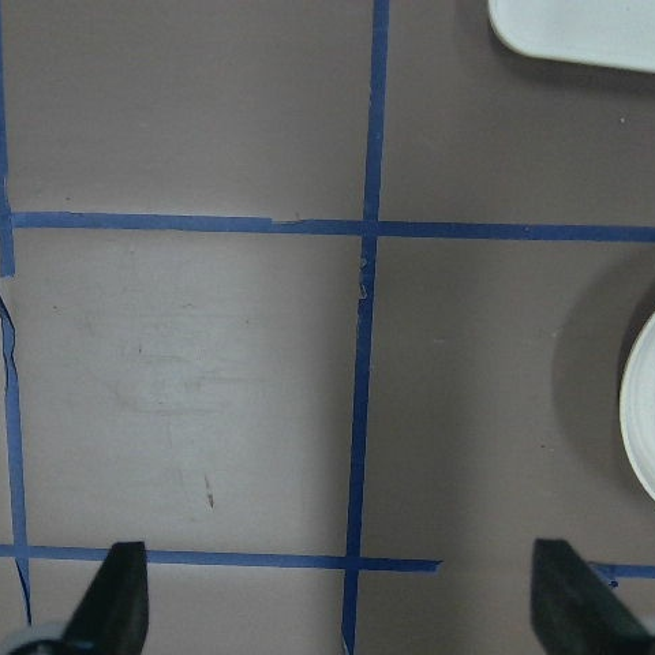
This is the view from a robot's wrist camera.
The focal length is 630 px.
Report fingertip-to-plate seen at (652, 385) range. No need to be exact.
About 14 inches.

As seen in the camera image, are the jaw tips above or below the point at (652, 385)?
Below.

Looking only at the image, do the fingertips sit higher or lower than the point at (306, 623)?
Higher.

